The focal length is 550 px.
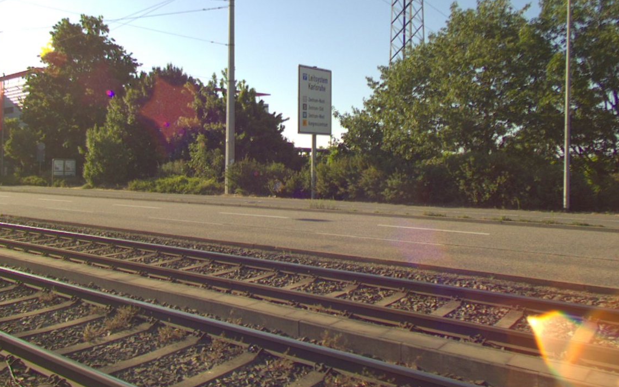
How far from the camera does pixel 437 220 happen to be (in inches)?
695

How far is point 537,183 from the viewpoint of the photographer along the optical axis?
20.8 metres

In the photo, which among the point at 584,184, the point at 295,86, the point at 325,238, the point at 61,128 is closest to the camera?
the point at 325,238

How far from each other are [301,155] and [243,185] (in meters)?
6.65

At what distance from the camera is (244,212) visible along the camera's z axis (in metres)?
19.7

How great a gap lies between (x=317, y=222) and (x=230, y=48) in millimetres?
14695

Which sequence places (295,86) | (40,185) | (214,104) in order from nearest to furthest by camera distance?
(295,86) → (214,104) → (40,185)

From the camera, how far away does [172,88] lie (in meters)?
37.7

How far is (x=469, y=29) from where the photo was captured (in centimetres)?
2689

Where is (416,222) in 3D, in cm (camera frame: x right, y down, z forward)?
(304, 79, 1668)

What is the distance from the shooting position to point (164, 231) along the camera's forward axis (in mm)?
12525

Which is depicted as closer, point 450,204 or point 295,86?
point 450,204

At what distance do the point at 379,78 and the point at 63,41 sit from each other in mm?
27151

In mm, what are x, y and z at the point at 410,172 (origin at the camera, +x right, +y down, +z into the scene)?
(3943, -859, 22770)

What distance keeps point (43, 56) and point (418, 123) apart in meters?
32.9

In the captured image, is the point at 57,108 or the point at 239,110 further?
the point at 57,108

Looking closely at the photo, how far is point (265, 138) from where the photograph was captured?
33.1 m

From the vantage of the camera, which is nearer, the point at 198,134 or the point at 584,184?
the point at 584,184

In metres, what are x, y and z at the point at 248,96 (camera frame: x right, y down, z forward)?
(-4.17, -6.50, 37.13)

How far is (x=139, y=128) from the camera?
37.6m

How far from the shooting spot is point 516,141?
3230cm

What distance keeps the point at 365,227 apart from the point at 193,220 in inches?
188

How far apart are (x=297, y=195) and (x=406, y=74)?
27.9ft
